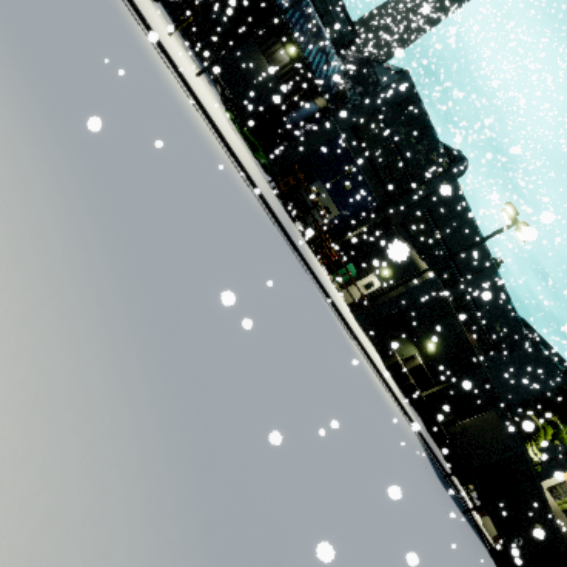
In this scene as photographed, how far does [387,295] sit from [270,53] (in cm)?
1965

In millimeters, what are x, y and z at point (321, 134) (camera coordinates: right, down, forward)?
(2180, -9453, 31652)

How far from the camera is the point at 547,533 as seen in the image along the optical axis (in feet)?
96.0

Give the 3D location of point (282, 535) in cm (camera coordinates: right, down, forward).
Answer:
(-5, 264, 530)

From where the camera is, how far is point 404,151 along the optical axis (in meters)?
33.4

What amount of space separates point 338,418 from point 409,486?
19.1 ft

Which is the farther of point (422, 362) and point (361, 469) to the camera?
point (422, 362)

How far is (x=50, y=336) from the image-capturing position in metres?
3.33

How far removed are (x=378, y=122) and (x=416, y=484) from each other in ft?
74.0

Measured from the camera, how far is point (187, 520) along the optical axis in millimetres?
3784

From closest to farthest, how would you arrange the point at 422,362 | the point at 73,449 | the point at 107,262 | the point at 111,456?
the point at 73,449
the point at 111,456
the point at 107,262
the point at 422,362

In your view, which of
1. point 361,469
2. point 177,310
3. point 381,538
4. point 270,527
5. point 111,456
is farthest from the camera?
point 361,469

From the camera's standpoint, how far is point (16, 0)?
626cm

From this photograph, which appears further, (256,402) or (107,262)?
(256,402)

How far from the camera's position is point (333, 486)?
809cm

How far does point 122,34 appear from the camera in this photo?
12206 millimetres

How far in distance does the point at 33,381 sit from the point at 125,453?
91cm

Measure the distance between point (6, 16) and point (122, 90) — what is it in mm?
3455

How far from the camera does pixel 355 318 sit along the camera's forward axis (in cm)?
2935

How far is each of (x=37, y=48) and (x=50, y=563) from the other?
20.4 feet

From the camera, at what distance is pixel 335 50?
38.8 m

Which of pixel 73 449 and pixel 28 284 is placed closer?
pixel 73 449

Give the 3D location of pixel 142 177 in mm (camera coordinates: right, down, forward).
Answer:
(-2196, -1635, 7325)
